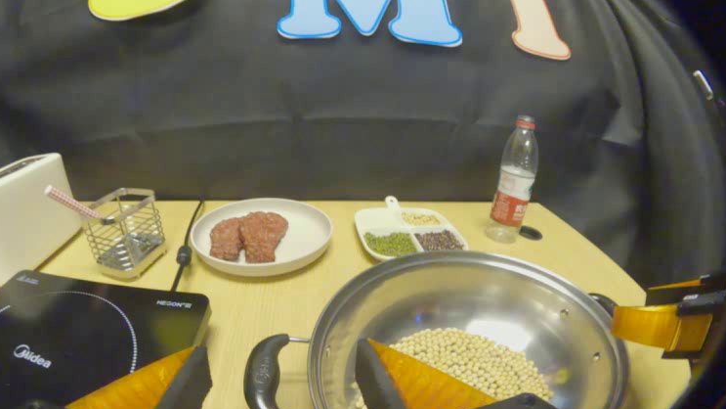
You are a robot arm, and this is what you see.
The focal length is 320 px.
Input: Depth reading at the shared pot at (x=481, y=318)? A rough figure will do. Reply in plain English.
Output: Around 12 inches.
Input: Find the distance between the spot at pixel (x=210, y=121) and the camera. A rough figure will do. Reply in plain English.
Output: Somewhere near 21 inches.
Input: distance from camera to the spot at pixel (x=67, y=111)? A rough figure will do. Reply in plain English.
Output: Its depth is about 17 inches.
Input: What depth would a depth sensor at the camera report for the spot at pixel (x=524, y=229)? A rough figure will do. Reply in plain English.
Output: I'd say 22 inches.
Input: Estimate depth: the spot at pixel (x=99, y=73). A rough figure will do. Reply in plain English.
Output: 17 inches, roughly.
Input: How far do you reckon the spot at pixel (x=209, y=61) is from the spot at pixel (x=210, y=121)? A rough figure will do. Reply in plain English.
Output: Roughly 6 inches.
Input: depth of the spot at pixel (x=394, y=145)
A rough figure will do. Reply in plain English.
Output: I'd say 24 inches.
